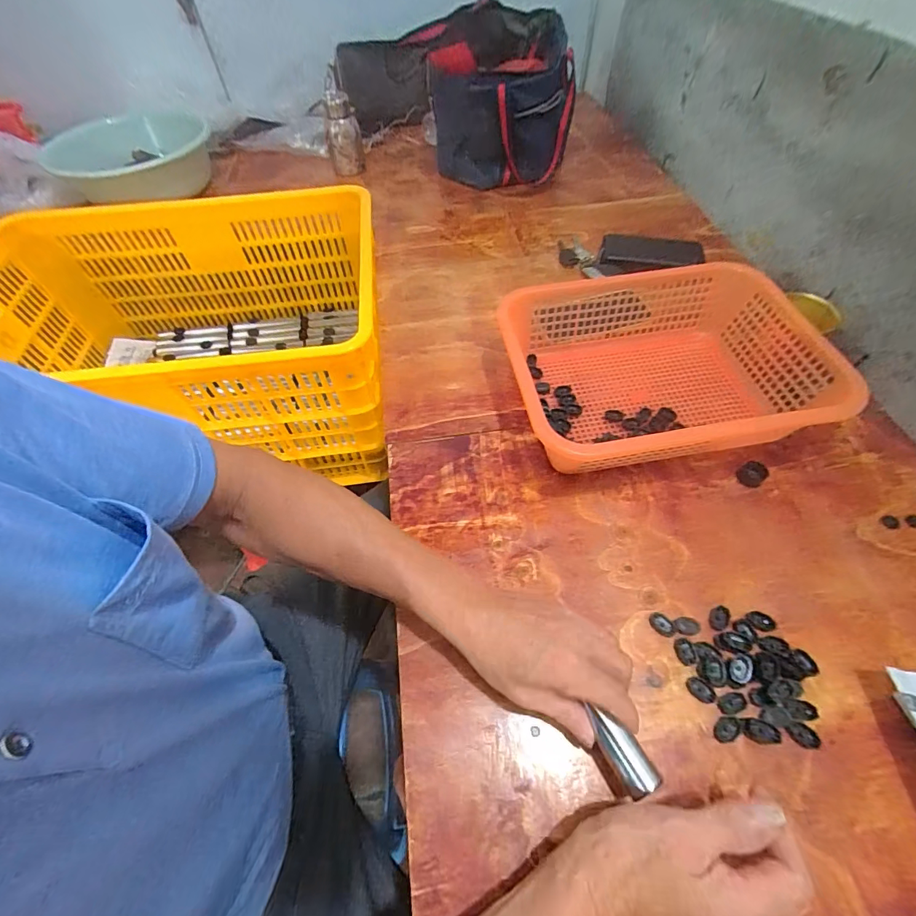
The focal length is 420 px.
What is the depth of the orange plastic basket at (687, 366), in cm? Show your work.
Opposite edges: (528, 421), (857, 370)
True size ~ 39.0 cm
Size in the image = sqrt((857 - 528)**2 + (421 - 370)**2) = 333 px
Depth = focal length * true size / size in the image = 420 * 39.0 / 333 = 49.2 cm
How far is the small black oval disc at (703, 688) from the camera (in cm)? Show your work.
Opposite edges: (687, 678), (714, 702)
True size ~ 3.0 cm
Size in the image = sqrt((714 - 687)**2 + (702 - 678)**2) = 36 px
Depth = focal length * true size / size in the image = 420 * 3.0 / 36 = 35.0 cm
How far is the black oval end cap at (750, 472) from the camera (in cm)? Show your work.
Opposite edges: (735, 474), (769, 474)
True size ~ 3.7 cm
Size in the image = 769 - 735 = 34 px
Depth = focal length * true size / size in the image = 420 * 3.7 / 34 = 45.7 cm
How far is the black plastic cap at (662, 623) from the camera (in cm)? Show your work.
Opposite edges: (649, 615), (674, 635)
True size ~ 2.9 cm
Size in the image = sqrt((674 - 649)**2 + (635 - 615)**2) = 32 px
Depth = focal length * true size / size in the image = 420 * 2.9 / 32 = 38.1 cm
